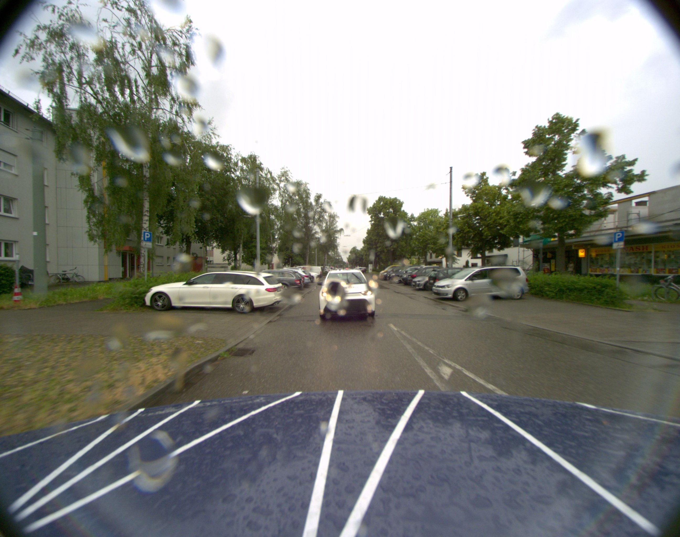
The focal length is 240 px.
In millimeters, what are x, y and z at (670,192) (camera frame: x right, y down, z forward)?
(20482, -4860, 14838)

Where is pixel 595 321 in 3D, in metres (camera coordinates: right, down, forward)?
(7.68, 1.51, 7.21)

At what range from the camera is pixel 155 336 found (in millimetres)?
5815

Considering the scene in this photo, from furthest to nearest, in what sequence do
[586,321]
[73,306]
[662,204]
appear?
[662,204], [73,306], [586,321]

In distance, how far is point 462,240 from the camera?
2389 centimetres

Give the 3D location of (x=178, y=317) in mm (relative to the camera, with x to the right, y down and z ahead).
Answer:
(-5631, 1585, 8230)

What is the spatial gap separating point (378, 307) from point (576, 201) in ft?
44.8

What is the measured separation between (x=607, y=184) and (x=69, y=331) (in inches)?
943

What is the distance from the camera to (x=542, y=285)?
38.7 ft

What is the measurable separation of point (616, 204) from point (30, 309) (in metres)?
33.0

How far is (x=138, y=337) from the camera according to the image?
575cm

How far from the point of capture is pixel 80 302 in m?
9.57

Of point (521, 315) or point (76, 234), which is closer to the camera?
point (521, 315)

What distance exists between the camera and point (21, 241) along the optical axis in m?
15.0

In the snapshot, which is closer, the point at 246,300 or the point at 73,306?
the point at 246,300

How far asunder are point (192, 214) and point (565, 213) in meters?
21.4

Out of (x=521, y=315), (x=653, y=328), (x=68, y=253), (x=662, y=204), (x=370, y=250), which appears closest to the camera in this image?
(x=653, y=328)

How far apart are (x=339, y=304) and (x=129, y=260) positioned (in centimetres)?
2540

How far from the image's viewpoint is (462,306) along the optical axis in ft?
35.2

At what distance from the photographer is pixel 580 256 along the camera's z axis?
66.6 feet

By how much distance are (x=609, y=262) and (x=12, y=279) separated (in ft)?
120

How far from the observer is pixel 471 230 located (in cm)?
2279

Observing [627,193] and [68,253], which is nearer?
[627,193]
